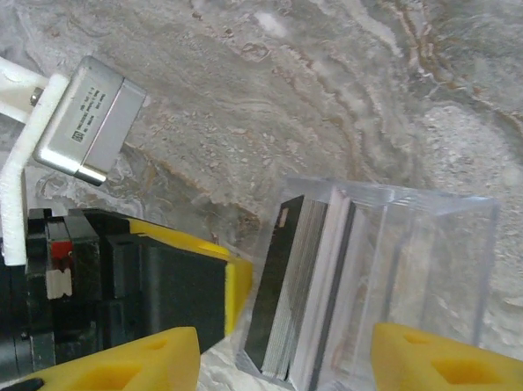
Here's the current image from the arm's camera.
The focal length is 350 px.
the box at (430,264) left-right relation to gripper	right
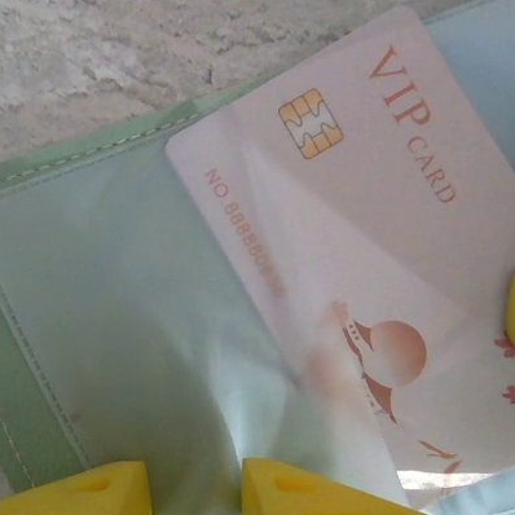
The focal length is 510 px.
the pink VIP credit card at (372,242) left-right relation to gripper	right
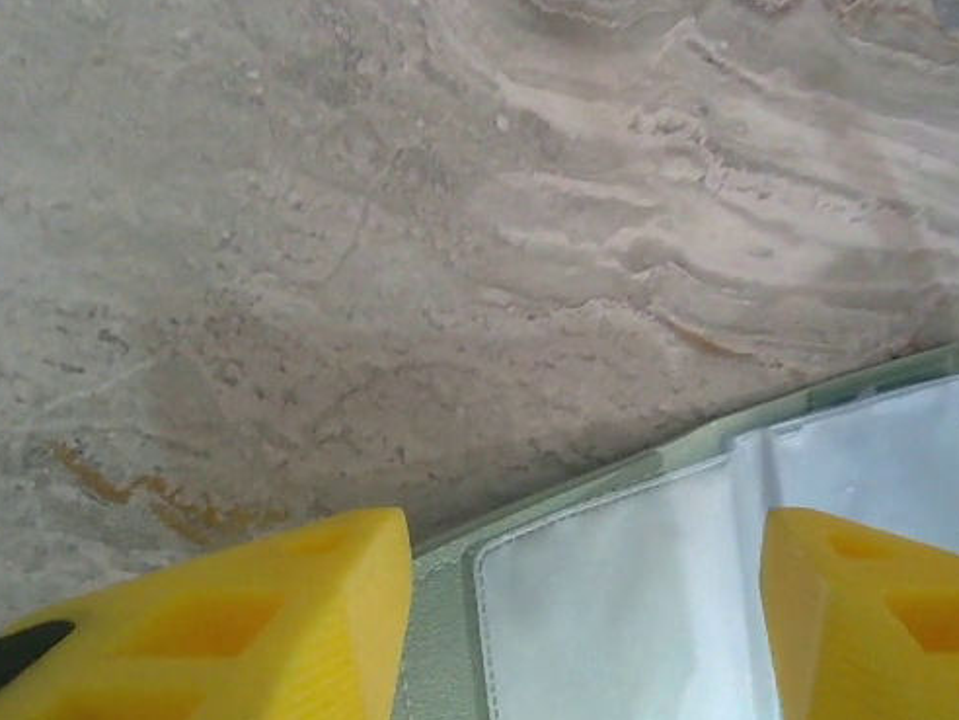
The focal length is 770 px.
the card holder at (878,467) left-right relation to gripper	right
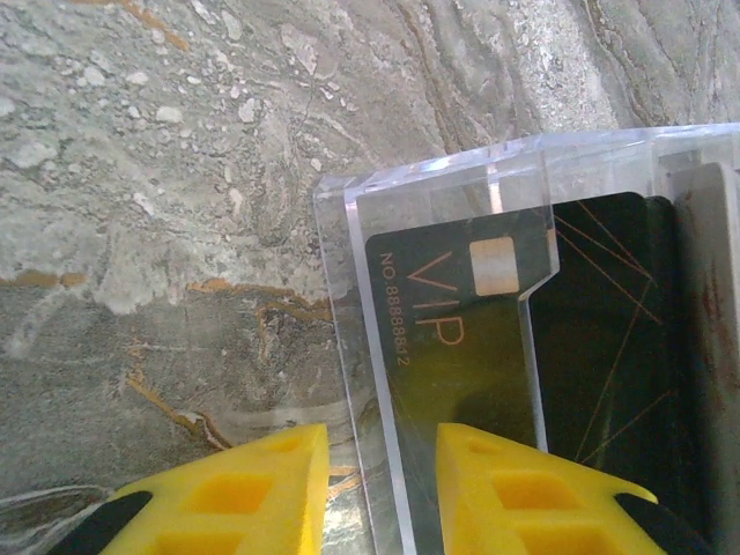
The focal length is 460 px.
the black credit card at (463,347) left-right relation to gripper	right
